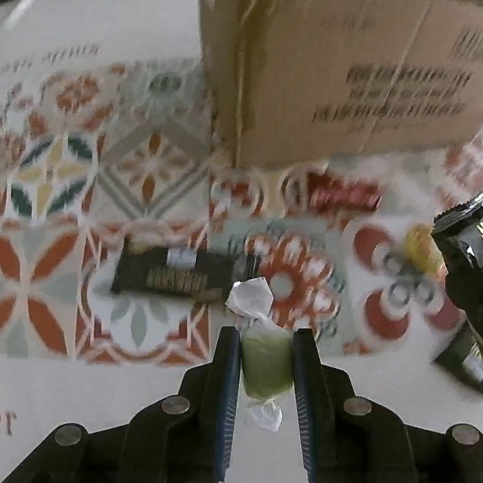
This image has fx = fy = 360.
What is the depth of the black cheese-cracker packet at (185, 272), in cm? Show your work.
Real size ≈ 3.1 cm
Edges: (182, 295), (189, 247)
Size in the image = √((189 - 182)² + (295 - 247)²) = 49 px
Distance = focal length · real size / size in the image = 360 · 3.1 / 49 = 22.8 cm
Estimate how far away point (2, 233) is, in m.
0.226
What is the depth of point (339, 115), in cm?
22.1
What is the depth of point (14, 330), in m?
0.198
